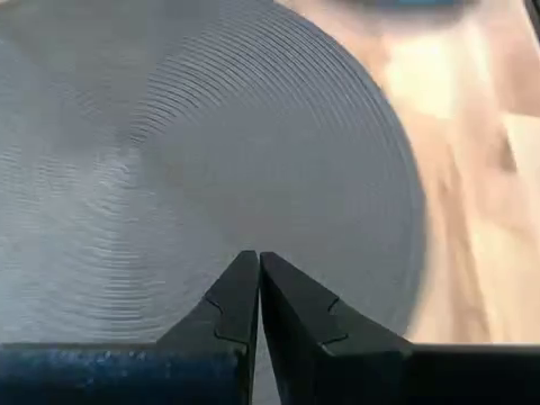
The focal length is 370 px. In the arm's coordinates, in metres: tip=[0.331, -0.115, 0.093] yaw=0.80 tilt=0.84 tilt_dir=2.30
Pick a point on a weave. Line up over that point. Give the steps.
Weave: pixel (141, 169)
Where the gripper would land: (225, 329)
Offset right in the picture ≈ -0.057 m
Offset up in the picture ≈ 0.098 m
Picture right, in the arm's axes = (cos(yaw), sin(yaw)) = (cos(0.80), sin(0.80)) = (0.697, 0.717)
Picture up, in the arm's axes = (-sin(yaw), cos(yaw)) = (-0.717, 0.697)
Move = offset right * picture right + offset up * picture up = -0.057 * (0.697, 0.717) + 0.098 * (-0.717, 0.697) = (-0.110, 0.027) m
New position = tip + move = (0.331, -0.115) + (-0.110, 0.027) = (0.221, -0.088) m
Length of the move = sqrt((-0.110)^2 + 0.027^2) = 0.113 m
Lined up to begin with (within 0.02 m)? 0.113 >= 0.02, so no
